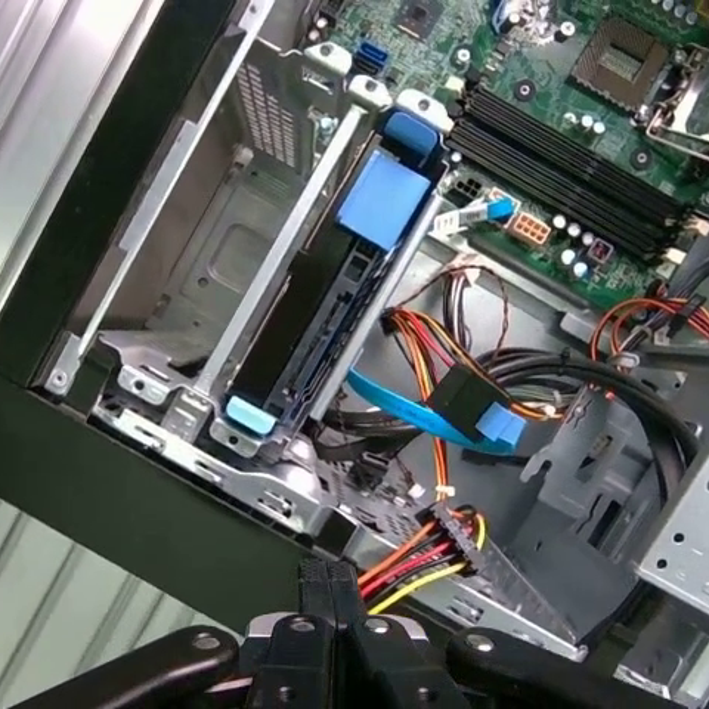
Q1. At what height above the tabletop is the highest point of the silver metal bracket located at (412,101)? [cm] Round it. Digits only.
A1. 16

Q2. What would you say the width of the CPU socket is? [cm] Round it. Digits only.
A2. 4

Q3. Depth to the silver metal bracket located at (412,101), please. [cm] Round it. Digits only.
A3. 18

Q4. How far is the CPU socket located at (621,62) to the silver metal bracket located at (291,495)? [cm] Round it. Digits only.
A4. 31

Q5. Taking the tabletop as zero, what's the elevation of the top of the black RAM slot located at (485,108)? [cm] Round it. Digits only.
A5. 2

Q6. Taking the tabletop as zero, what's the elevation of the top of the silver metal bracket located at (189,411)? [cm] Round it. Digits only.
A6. 16

